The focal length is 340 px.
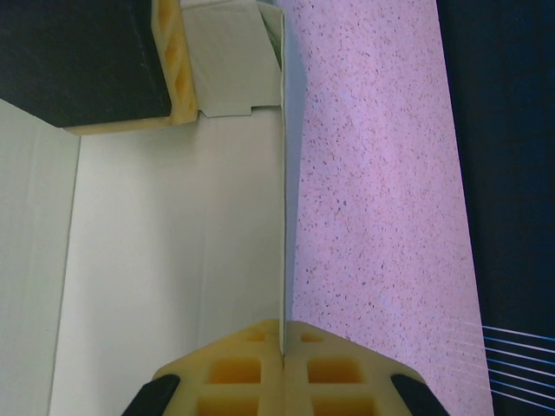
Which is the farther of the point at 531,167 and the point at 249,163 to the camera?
the point at 531,167

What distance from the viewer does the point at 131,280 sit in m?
0.14

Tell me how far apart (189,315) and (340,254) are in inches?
5.96

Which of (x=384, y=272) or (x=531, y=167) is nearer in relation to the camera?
(x=384, y=272)

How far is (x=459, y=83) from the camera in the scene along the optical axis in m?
0.44

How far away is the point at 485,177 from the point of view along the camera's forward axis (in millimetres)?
447

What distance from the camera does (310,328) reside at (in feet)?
0.28

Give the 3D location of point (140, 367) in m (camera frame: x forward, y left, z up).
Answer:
(0.142, 0.058, -0.066)

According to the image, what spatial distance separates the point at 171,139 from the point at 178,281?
0.211 ft

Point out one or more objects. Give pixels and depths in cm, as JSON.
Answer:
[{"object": "paper box", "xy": [173, 260], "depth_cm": 14.8}]

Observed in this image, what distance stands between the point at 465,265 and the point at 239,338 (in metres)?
0.45

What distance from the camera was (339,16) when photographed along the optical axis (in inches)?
10.88

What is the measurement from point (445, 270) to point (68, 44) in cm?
42.4

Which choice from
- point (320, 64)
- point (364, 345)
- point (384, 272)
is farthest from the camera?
point (384, 272)

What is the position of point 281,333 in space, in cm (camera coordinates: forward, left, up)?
(7.7, -0.1, -2.8)

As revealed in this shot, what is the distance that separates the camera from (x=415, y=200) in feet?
1.17

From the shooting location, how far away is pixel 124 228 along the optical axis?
14.7 centimetres

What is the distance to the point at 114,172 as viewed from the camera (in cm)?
15.0
